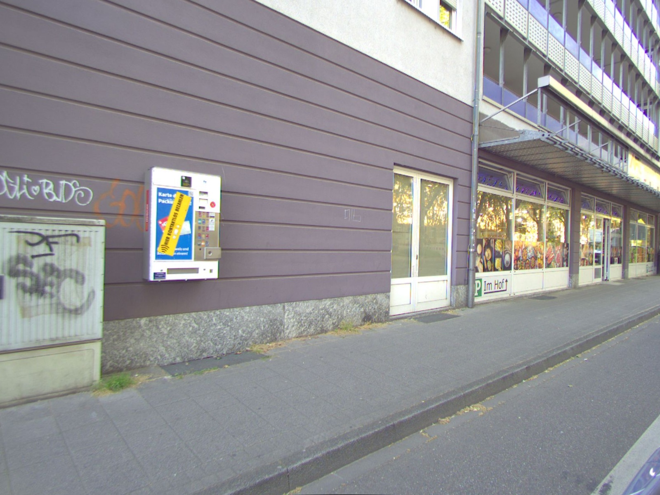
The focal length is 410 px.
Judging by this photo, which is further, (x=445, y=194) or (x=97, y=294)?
(x=445, y=194)

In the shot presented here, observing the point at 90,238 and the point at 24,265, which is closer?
the point at 24,265

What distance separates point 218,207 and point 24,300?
6.30 feet

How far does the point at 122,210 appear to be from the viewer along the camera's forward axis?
3925mm

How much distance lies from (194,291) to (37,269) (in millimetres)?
1456

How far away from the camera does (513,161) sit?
9326 millimetres

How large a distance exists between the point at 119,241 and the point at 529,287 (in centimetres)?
958

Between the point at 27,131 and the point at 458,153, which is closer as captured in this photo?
the point at 27,131

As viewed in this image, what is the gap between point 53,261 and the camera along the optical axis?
3.29m

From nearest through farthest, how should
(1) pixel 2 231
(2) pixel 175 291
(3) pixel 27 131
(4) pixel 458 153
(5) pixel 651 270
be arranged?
(1) pixel 2 231 → (3) pixel 27 131 → (2) pixel 175 291 → (4) pixel 458 153 → (5) pixel 651 270

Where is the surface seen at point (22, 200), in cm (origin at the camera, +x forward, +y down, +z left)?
(342, -37, 250)

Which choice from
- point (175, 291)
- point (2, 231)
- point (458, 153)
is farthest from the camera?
point (458, 153)

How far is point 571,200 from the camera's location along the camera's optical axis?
40.3 feet

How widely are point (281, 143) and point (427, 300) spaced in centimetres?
396

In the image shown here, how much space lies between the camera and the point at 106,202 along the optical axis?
3.81m

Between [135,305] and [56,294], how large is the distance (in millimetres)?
760

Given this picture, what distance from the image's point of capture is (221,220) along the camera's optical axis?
4555 millimetres

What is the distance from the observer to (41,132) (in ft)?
11.4

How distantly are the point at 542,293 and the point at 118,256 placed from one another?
10.1 metres

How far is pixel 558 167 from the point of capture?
10.6 meters

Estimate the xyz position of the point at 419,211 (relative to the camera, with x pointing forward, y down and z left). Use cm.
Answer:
(715, -61, -158)

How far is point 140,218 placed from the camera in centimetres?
404

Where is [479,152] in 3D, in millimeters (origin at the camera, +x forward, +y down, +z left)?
(8064, -1841, -2992)
